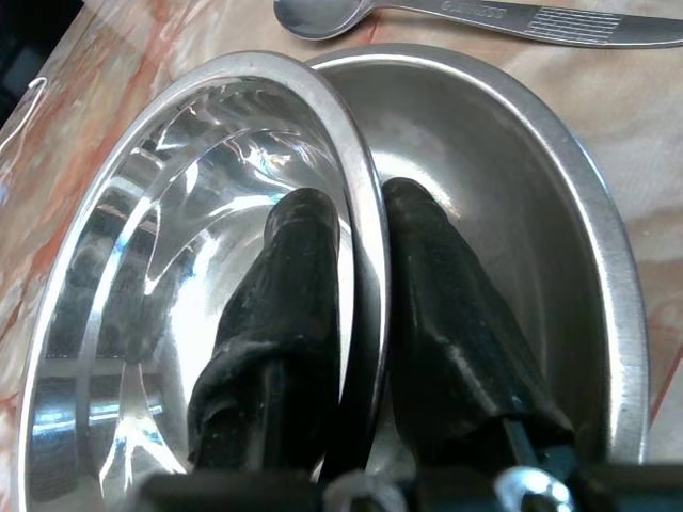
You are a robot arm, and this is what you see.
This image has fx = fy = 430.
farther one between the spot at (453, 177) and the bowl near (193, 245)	The bowl near (193, 245).
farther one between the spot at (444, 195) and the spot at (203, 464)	The spot at (444, 195).
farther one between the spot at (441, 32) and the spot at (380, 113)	The spot at (441, 32).
